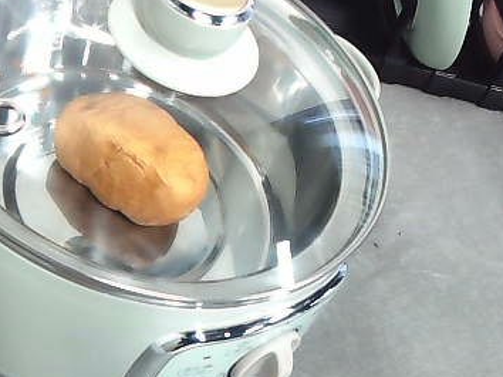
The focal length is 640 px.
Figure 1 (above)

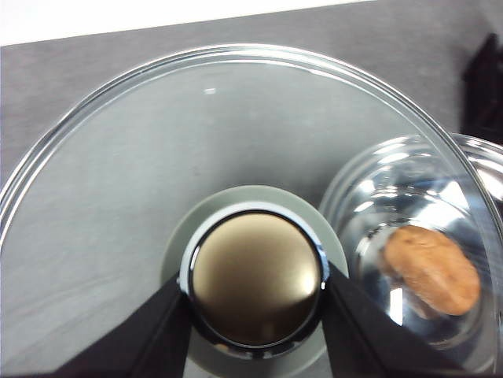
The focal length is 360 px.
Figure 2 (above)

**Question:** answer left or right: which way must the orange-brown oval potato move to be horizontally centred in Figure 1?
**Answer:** right

